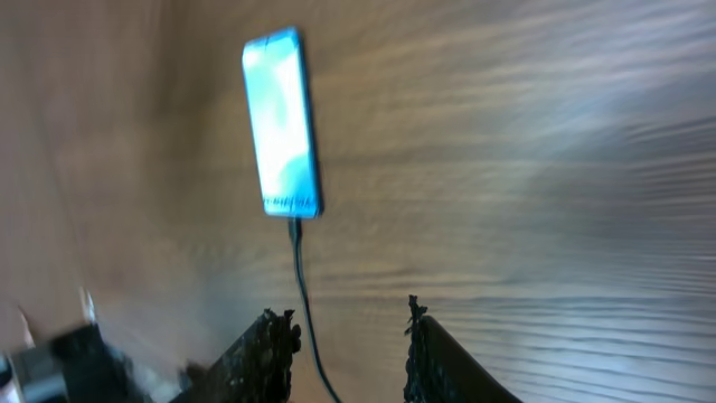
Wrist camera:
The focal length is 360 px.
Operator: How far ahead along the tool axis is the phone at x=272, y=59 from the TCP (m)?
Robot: about 0.264 meters
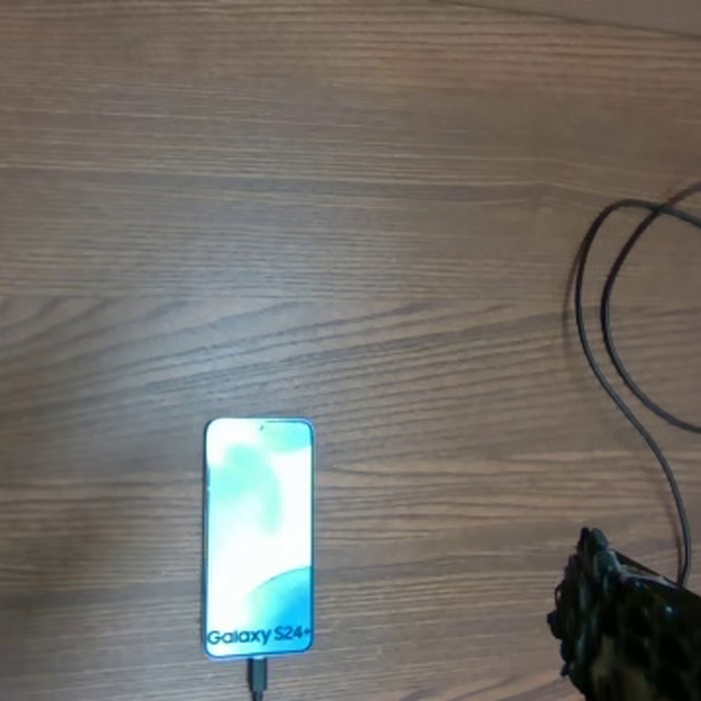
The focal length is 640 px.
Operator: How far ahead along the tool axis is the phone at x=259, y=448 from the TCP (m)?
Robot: about 0.294 meters
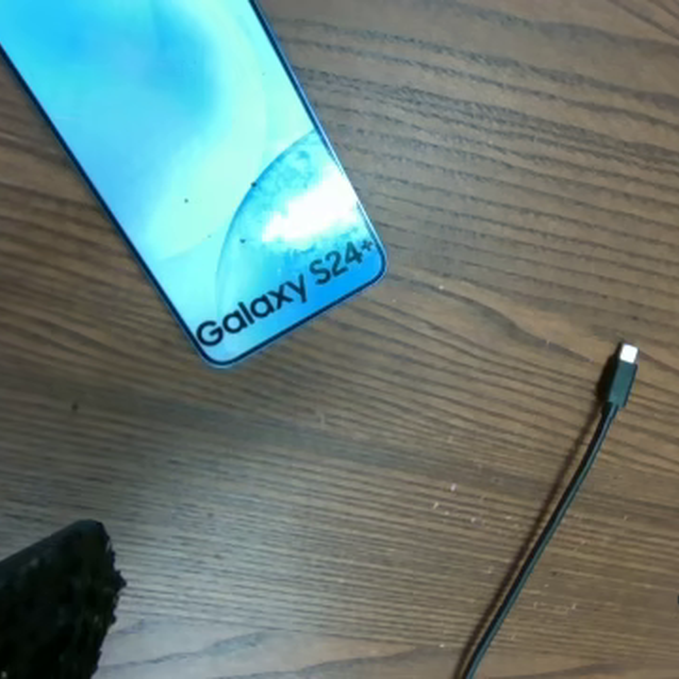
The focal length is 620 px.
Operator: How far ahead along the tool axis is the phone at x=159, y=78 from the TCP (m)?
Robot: about 0.136 meters
